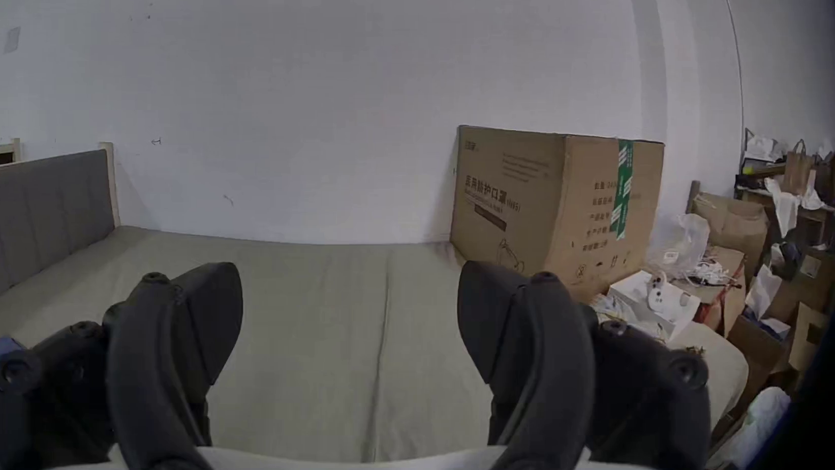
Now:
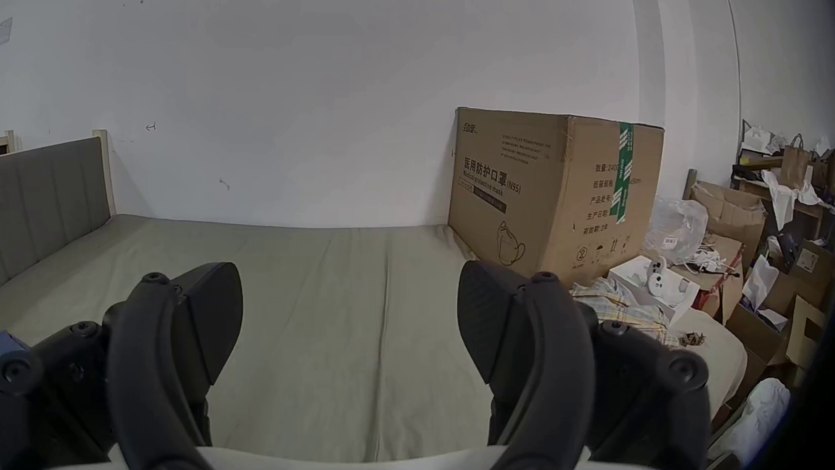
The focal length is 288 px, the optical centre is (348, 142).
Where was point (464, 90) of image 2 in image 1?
[465, 109]
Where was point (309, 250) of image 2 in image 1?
[310, 266]
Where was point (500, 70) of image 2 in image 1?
[502, 88]
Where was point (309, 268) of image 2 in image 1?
[310, 284]
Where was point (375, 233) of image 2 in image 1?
[376, 250]
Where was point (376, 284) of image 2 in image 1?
[376, 300]
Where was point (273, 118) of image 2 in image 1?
[277, 136]
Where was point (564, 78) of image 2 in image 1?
[566, 94]
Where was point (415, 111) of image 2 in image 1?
[417, 130]
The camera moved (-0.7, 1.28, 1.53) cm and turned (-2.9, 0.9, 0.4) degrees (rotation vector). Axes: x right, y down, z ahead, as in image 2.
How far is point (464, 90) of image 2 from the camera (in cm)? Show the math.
Match in image 1: (465, 109)
Lens distortion: small
With the camera's turn undone = (465, 109) rotated by (2.9, -0.9, -0.4) degrees = (460, 94)
Shift in x = 460 − 464 = -4 px, too small to triangulate
Depth ≈ 110.1 cm
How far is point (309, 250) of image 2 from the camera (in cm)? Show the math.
Match in image 1: (310, 266)
Lens distortion: small
With the camera's turn undone = (310, 266) rotated by (2.9, -0.9, -0.4) degrees = (307, 250)
Shift in x = 307 − 309 = -2 px, too small to triangulate
Depth ≈ 91.2 cm
